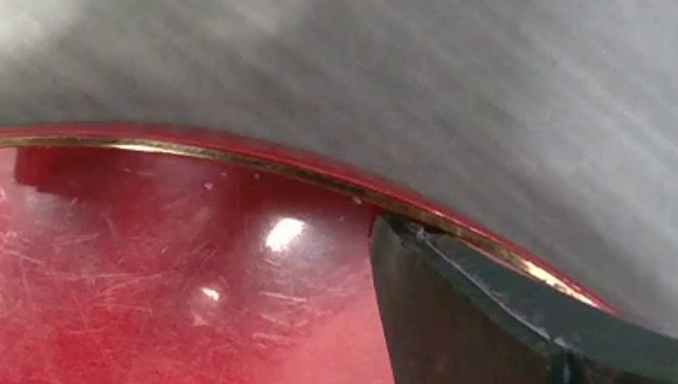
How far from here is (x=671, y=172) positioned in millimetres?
158

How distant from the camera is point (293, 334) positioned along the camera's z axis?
0.554 ft

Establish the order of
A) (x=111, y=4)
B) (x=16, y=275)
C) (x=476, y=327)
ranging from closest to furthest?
1. (x=476, y=327)
2. (x=111, y=4)
3. (x=16, y=275)

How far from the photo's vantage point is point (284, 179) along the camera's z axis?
0.15 meters

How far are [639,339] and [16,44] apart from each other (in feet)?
0.39

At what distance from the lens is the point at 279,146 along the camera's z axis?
15.2 centimetres

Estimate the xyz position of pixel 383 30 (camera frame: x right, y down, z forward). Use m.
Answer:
(0.008, -0.031, 0.143)

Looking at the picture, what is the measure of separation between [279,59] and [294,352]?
67mm

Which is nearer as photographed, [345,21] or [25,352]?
[345,21]

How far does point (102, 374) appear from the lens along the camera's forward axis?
0.565ft

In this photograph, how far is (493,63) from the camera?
0.15 meters

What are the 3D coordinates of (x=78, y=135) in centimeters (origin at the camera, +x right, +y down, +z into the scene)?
(-5.1, -1.1, 14.2)

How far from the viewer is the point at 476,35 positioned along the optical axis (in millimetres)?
144

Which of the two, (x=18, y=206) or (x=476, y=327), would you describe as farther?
(x=18, y=206)

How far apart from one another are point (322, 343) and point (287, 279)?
0.02 meters

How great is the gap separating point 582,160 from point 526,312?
0.07 m

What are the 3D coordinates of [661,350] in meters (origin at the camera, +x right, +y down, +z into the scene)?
(0.033, 0.016, 0.088)

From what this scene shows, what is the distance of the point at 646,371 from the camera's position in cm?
7.6

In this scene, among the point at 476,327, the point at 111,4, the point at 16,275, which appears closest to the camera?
the point at 476,327

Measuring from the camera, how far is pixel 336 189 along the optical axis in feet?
0.49

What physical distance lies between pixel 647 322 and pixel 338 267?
6.7 cm

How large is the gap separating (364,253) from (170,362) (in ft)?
0.17
